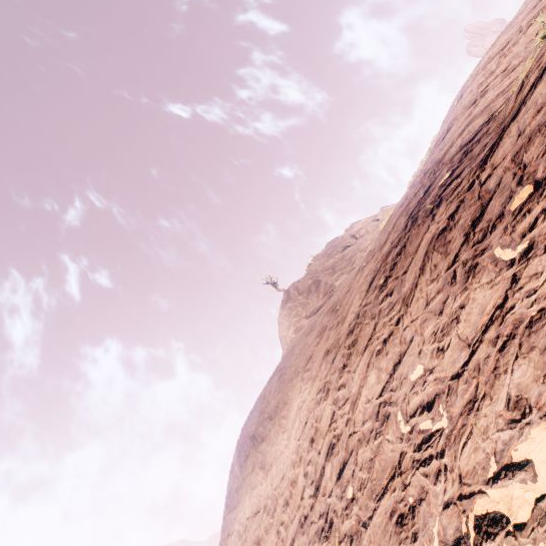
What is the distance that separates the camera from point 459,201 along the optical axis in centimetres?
606

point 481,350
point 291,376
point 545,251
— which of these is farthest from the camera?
point 291,376

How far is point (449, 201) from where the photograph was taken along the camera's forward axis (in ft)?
21.6

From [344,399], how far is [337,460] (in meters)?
1.52

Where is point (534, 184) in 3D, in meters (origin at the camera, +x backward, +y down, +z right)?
(-4.01, -1.12, 3.35)

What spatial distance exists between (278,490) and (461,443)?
1213 cm

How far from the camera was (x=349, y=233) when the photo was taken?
114 feet

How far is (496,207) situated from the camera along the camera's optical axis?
4731 millimetres

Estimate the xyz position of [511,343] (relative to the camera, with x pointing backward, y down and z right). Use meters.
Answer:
(-3.16, 0.72, 2.44)

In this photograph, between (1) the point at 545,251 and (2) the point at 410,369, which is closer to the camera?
(1) the point at 545,251

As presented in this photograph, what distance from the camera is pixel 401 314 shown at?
685 cm

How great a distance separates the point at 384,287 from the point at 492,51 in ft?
28.6

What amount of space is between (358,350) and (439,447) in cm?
523

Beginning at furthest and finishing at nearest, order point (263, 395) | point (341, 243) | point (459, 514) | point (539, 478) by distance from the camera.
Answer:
point (341, 243) → point (263, 395) → point (459, 514) → point (539, 478)

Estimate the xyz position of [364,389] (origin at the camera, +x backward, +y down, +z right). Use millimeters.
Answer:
(-7502, 2781, 2205)

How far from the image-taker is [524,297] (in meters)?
3.28

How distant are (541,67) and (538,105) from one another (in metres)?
1.42

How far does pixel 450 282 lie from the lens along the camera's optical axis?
5281 mm

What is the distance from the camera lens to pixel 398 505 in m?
4.13

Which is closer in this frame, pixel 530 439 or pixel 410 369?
pixel 530 439

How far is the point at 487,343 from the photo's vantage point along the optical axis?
11.9ft

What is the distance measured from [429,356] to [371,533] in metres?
2.79

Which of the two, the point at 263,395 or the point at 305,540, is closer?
the point at 305,540
